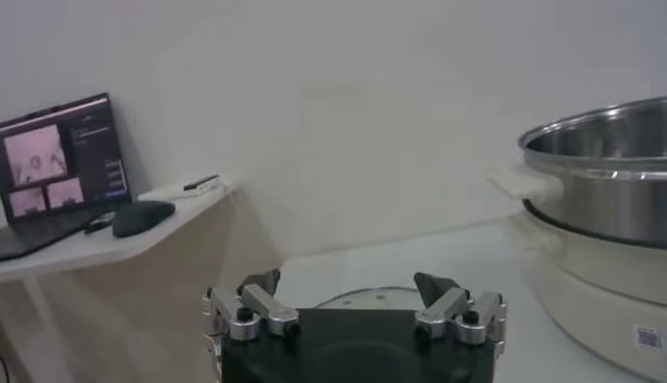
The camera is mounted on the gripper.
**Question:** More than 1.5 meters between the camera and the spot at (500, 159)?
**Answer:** no

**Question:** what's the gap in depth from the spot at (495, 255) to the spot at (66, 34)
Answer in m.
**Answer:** ~0.171 meters

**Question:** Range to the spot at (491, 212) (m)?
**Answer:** ~0.703 meters

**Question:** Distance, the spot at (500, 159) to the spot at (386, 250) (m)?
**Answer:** ~0.291 meters

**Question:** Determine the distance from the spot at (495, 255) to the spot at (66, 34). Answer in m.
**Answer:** ~1.006 meters

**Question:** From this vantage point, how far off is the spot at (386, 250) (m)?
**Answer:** ~0.709 meters

